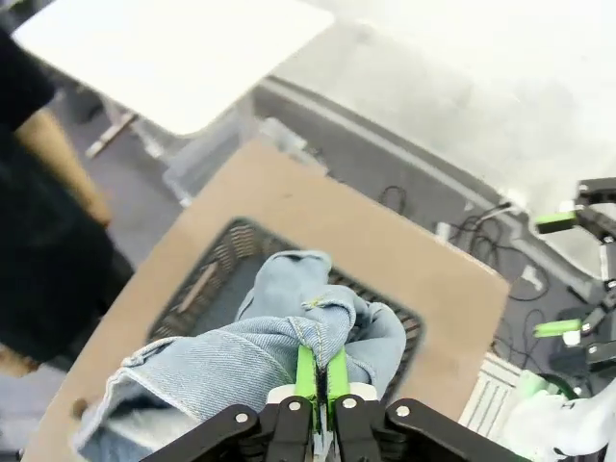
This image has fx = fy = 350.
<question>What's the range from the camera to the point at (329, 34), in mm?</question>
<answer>1443 mm.</answer>
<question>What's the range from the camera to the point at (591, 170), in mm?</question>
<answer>1117 mm.</answer>
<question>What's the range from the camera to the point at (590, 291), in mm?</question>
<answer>1478 mm.</answer>
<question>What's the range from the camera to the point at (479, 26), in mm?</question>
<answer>998 mm.</answer>
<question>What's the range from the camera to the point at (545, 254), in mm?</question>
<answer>1579 mm.</answer>
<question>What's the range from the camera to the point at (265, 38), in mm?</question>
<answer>834 mm.</answer>
